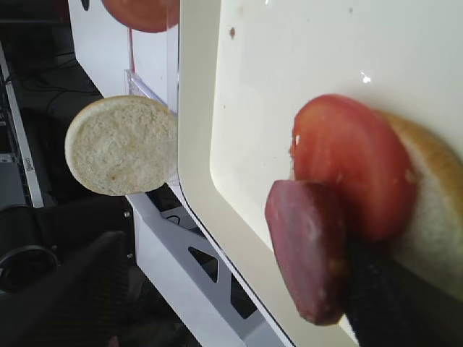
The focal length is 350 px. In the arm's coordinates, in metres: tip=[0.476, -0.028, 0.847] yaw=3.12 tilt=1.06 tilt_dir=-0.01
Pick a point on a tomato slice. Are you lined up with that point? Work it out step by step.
Tomato slice: at (362, 163)
Where the gripper would land if lowered straight down: (282, 242)
Offset right in the image: about 0.010 m
Offset up in the image: about 0.031 m
Image right, in the arm's axes = (cos(yaw), sin(yaw)) = (cos(3.12), sin(3.12)) = (-1.000, 0.022)
Image up, in the arm's axes = (-sin(yaw), cos(yaw)) = (-0.022, -1.000)
Move = offset right * image right + offset up * image up = 0.010 * (-1.000, 0.022) + 0.031 * (-0.022, -1.000) = (-0.011, -0.031) m
Goal = tip + move = (0.476, -0.028) + (-0.011, -0.031) = (0.465, -0.059) m
Length of the move = sqrt((-0.011)^2 + (-0.031)^2) = 0.033 m
Lined up (within 0.02 m)? 0.033 >= 0.02, so no
